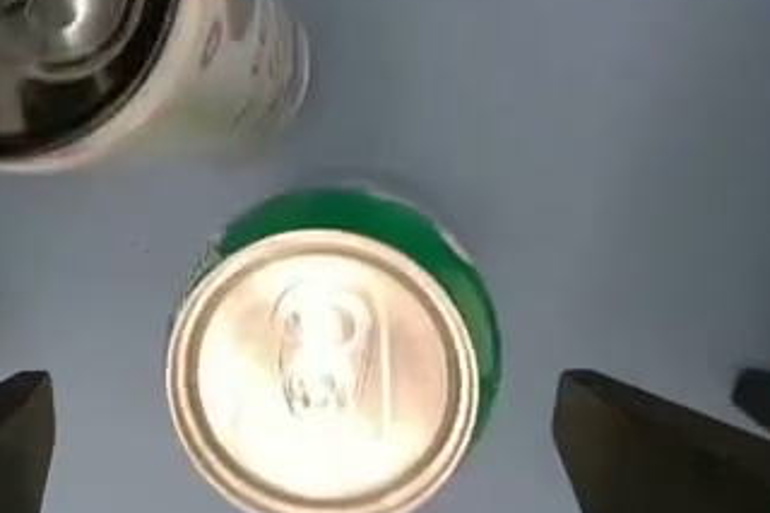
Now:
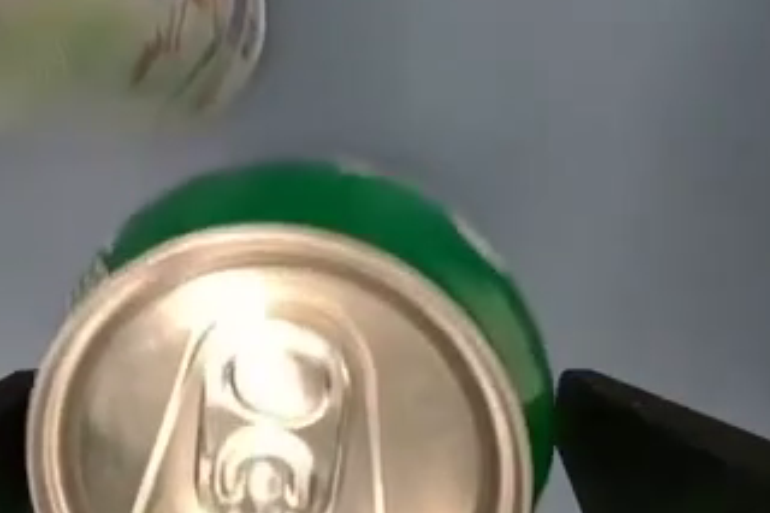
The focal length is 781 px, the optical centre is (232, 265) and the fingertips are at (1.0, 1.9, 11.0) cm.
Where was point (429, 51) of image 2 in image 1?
[437, 102]
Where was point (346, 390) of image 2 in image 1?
[368, 332]
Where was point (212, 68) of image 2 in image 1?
[274, 114]
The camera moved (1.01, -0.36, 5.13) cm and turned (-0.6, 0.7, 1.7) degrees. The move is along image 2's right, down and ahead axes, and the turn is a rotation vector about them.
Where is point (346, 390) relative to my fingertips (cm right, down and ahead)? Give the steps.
Same point in image 1: (368, 332)
Lens distortion: small
With the camera's turn undone = (368, 332) rotated by (0.6, -0.7, -1.7) degrees = (360, 320)
Shift in y = 320 − 390 = -70 px
Pixels from centre = 320 − 265 = 55 px
Depth = (focal length × move down − pixels from centre × move ahead) / shift = (781 × (-0.36) − 55 × 5.13) / (-70) = (-281.16 − 282.15) / (-70) = -563.31 / (-70) = 8.0 cm
Right of the camera = (x − centre x) × depth / focal length = (346 − 232) × 8.0 / 781 = 1.2 cm
Down from the camera = (y − centre y) × depth / focal length = (390 − 265) × 8.0 / 781 = 1.3 cm
Offset = (right, down, depth) − fingertips = (1.2, 1.3, 8.0) − (1.0, 1.9, 11.0) = (0.2, -0.6, -3.0) cm
If I closed now, would that point be between the fingertips? maybe
